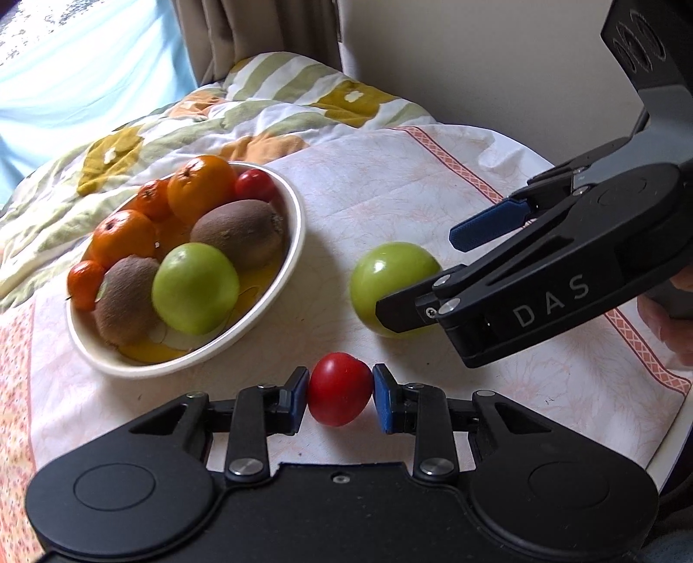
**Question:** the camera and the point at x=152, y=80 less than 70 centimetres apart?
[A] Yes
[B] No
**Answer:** B

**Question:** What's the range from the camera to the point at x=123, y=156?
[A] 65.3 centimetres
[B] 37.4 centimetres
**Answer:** A

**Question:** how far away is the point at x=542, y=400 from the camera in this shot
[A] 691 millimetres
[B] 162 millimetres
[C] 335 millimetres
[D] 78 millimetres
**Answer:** B

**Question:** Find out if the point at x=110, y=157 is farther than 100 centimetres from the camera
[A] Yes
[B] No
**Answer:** B

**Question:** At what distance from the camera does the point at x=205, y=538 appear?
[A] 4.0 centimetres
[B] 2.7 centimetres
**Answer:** A

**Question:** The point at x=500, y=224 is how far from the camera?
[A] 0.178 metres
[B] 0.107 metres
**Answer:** A

